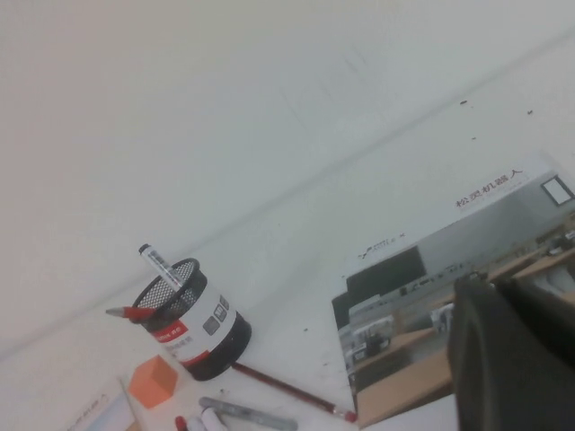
far object the red-tipped pencil @ (131, 312) vs the point at (451, 301): the red-tipped pencil @ (131, 312)
lens-to-point at (26, 322) distance: 113 cm
the point at (488, 244) camera range: 46 cm
the point at (159, 47) depth from viewpoint: 79 cm
est. distance the red-tipped pencil @ (131, 312) to the point at (488, 244): 36 cm
real distance the point at (80, 373) to the point at (159, 47): 51 cm
